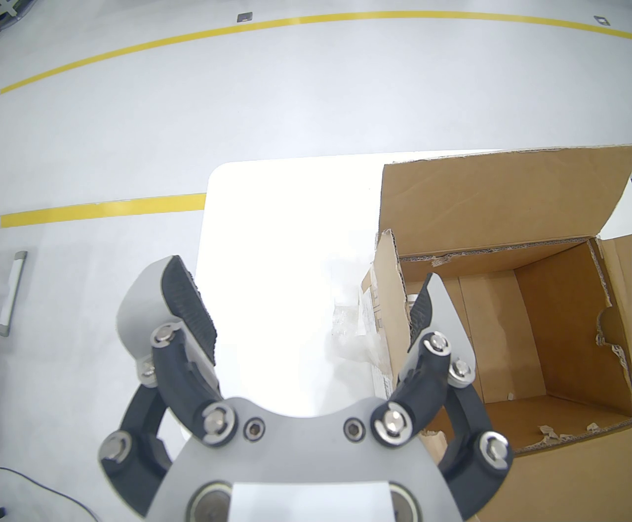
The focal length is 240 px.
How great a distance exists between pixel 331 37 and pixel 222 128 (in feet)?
3.242

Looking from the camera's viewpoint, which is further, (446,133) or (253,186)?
(446,133)

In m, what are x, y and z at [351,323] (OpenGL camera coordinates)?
(0.083, -0.112, -0.436)

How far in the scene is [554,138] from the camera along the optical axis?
3.872ft

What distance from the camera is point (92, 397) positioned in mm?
1020

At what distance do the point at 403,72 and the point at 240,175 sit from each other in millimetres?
1465

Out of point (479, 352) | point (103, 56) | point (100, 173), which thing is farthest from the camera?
point (103, 56)

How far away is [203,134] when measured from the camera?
1361 millimetres

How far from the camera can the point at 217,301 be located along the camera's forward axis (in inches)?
18.29

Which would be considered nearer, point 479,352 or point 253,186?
point 479,352

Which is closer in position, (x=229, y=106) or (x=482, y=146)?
(x=482, y=146)

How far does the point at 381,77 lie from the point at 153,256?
1.656 meters

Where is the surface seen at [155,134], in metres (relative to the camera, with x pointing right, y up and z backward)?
(-0.933, 0.788, -1.395)

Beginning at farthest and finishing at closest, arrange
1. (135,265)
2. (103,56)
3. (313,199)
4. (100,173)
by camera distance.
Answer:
(103,56), (100,173), (135,265), (313,199)

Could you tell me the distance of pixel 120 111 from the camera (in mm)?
1479

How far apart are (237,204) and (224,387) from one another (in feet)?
1.214

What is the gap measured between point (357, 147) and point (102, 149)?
157.6cm

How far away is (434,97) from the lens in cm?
130.3

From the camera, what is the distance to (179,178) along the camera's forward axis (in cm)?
129.5

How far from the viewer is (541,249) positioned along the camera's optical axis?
0.999 ft

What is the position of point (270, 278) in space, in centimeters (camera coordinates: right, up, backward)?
(-7.2, -3.1, -47.0)

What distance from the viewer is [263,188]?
527 mm

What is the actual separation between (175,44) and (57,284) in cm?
182.7
